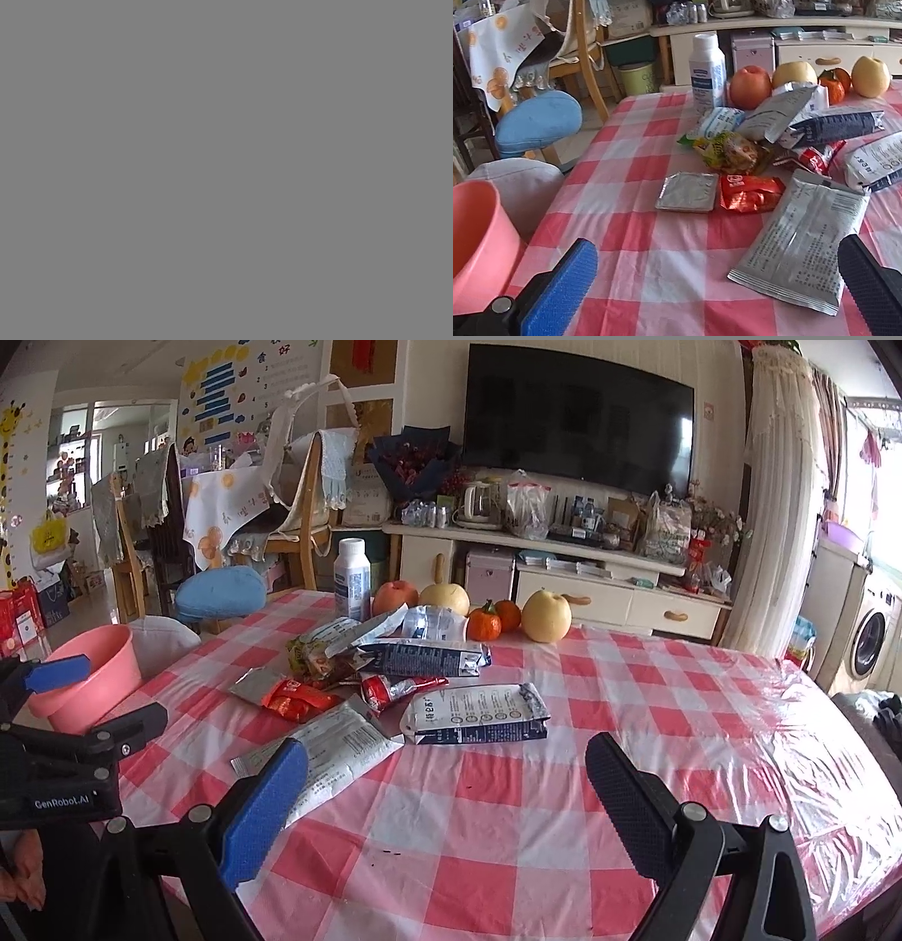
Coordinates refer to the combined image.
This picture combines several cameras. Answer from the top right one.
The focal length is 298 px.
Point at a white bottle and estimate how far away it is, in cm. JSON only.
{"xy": [706, 75], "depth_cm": 46.0}
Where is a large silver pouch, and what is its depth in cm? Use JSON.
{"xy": [799, 246], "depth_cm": 24.8}
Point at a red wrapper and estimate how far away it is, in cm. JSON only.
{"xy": [748, 192], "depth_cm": 30.4}
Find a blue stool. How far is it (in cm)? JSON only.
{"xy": [538, 125], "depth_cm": 66.2}
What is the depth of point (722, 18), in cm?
141.8
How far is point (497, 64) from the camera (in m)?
1.01
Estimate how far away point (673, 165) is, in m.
0.39
